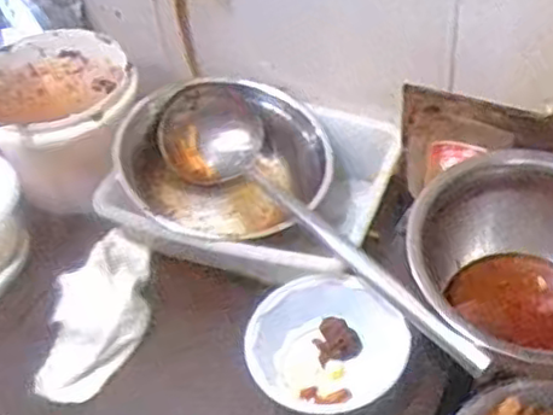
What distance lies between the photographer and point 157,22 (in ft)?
3.560

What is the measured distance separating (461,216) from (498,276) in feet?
0.308

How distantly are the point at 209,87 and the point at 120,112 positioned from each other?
4.52 inches

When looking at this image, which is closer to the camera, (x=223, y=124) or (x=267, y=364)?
(x=267, y=364)

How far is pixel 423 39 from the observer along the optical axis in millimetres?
1081

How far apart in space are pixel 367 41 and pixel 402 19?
2.46 inches

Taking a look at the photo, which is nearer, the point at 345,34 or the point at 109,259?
the point at 109,259

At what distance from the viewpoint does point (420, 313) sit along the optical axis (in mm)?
735

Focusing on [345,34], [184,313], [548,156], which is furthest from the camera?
[345,34]

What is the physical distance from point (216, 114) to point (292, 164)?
11.4cm

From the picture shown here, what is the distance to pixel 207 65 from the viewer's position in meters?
1.123

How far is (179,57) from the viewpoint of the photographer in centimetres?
113.5

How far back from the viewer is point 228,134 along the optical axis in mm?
1002

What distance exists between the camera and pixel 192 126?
1008 millimetres

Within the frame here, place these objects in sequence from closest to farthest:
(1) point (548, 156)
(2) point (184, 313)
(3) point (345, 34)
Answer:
(1) point (548, 156), (2) point (184, 313), (3) point (345, 34)

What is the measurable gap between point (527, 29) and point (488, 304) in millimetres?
325

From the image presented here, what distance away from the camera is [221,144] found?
1.007 metres

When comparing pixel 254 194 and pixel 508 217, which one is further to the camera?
pixel 254 194

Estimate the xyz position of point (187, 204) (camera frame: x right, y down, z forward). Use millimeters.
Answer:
(-109, -4, 1013)

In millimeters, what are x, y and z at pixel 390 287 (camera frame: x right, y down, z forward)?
(116, 81, 775)

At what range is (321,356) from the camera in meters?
0.842

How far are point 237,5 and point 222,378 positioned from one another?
0.484 metres

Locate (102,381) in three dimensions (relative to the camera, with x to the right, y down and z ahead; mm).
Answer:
(-185, 189, 871)
